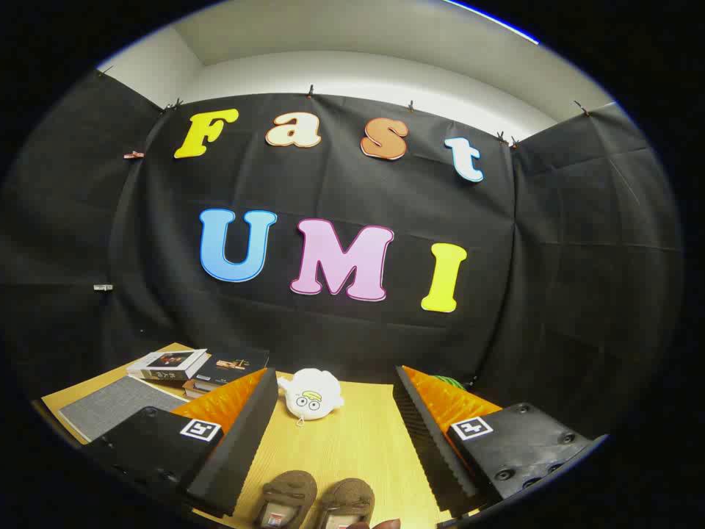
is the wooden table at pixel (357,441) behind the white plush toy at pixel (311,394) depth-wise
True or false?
False.
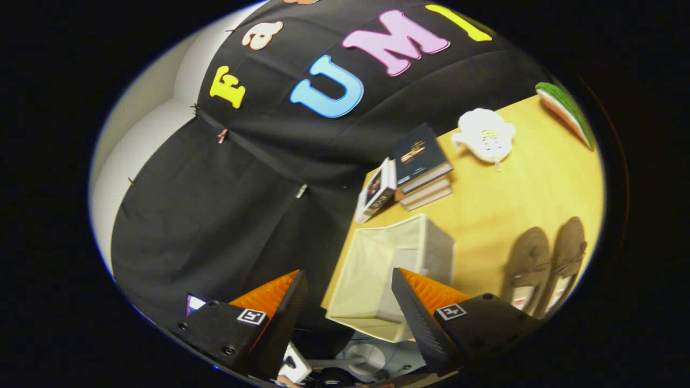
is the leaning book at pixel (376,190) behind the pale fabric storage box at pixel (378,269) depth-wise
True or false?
True.
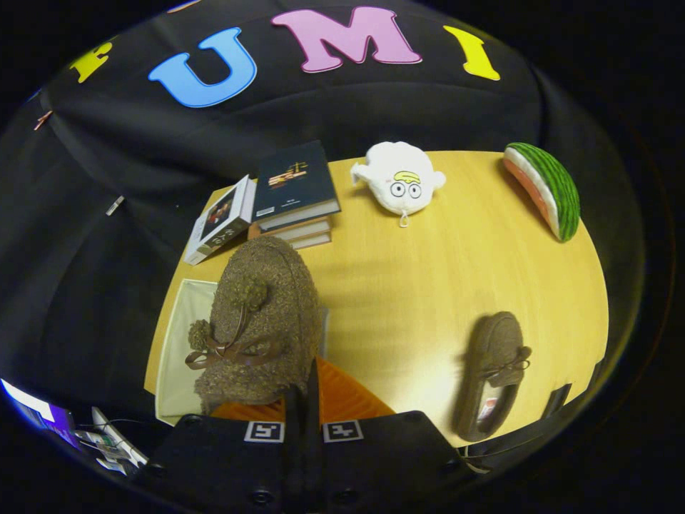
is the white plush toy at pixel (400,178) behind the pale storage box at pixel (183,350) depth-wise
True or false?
True.
